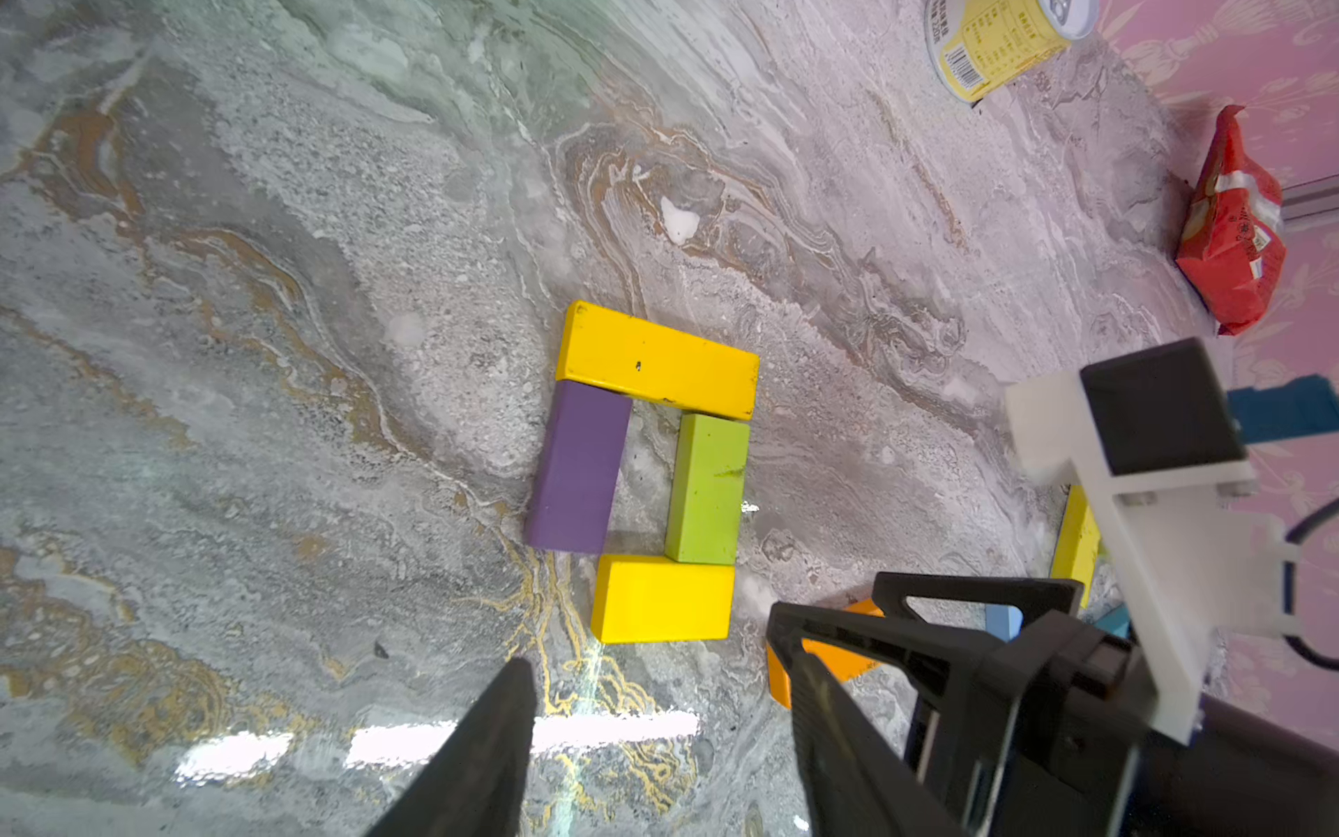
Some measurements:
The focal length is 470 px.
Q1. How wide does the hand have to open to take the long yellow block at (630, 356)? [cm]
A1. 3.0

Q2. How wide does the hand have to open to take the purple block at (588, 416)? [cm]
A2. 3.0

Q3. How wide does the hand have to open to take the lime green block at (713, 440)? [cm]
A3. 3.2

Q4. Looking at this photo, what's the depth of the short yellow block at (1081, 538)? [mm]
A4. 353

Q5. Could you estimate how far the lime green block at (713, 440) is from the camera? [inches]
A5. 8.2

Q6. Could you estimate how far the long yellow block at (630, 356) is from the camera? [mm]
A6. 192

